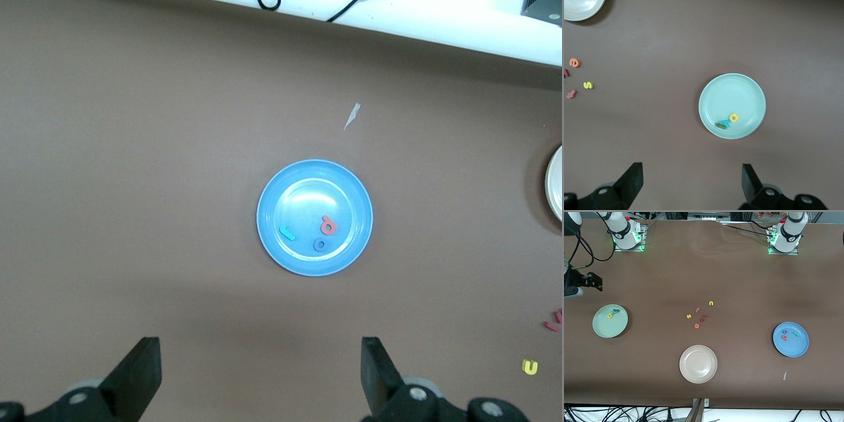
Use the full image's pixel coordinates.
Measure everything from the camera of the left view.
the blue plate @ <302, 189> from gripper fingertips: 17.5 inches
